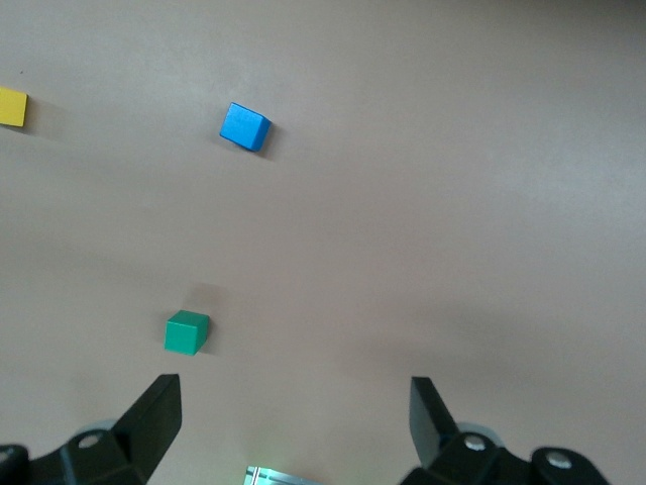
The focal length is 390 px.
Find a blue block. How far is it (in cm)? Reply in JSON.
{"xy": [245, 126], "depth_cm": 53.1}
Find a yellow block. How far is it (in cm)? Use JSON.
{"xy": [16, 106], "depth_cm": 57.5}
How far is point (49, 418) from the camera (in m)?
0.69
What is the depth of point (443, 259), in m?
0.60
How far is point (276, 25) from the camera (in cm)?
55.2
